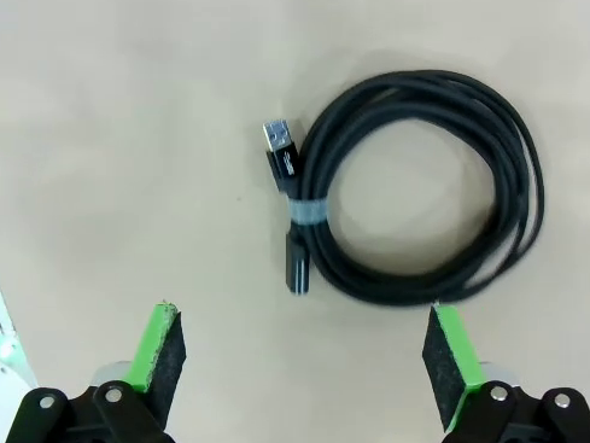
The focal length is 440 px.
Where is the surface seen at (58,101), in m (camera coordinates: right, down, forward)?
(-0.133, -0.066, 0.215)

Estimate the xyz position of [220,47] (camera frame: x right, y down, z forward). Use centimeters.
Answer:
(-3.6, -8.4, 19.8)

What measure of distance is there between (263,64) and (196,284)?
0.429ft

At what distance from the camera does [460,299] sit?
0.748 feet

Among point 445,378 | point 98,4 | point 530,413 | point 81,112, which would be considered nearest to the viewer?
point 530,413

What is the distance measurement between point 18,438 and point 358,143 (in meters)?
0.185

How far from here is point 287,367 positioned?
0.270 m

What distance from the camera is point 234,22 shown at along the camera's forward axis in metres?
0.192

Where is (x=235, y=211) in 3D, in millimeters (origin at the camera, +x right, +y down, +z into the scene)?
(-31, -5, 231)

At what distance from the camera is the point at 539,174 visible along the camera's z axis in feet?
0.652

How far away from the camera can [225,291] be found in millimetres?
251

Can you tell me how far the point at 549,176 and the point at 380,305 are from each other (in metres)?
0.116

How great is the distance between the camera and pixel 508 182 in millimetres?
193

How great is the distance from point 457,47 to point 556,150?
77mm

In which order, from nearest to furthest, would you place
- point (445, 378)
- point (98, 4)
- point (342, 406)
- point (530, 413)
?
1. point (530, 413)
2. point (445, 378)
3. point (98, 4)
4. point (342, 406)

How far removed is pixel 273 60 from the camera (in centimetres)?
19.8

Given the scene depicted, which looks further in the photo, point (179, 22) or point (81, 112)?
point (81, 112)

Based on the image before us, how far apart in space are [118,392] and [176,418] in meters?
0.242

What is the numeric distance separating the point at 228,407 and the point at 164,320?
0.198 m

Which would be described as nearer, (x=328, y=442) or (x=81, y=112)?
(x=81, y=112)

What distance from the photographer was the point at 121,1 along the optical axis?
19.1cm

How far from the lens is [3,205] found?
0.806 ft
